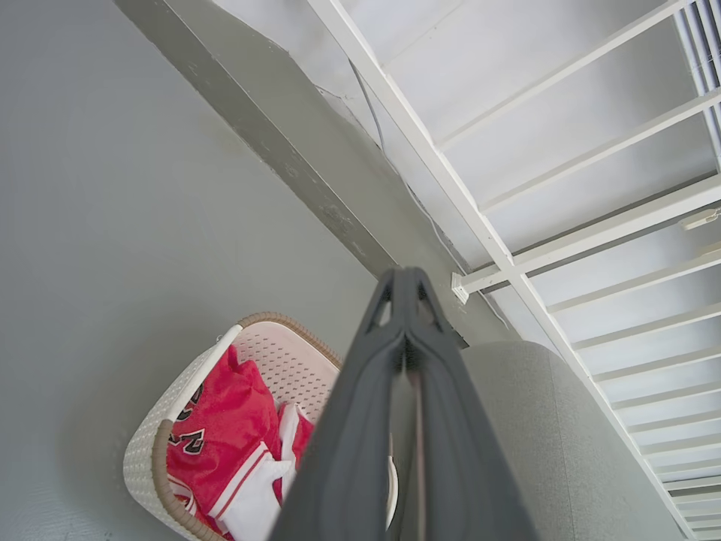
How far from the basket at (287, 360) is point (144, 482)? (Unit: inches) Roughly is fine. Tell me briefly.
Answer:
I get 8 inches.
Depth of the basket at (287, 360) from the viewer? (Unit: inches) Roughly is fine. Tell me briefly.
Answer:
Its depth is about 20 inches.
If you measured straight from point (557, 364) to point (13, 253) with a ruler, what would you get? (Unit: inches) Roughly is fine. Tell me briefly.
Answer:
~31 inches
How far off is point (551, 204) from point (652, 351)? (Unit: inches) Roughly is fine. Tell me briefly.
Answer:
They're about 24 inches apart.
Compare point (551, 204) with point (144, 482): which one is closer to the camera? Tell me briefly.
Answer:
Point (144, 482) is nearer the lens.
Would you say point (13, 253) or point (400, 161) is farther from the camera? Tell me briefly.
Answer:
It's point (400, 161).
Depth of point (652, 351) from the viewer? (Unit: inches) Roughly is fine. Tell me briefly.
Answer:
Depth: 44 inches.
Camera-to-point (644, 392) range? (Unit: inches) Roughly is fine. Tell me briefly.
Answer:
The depth is 47 inches.
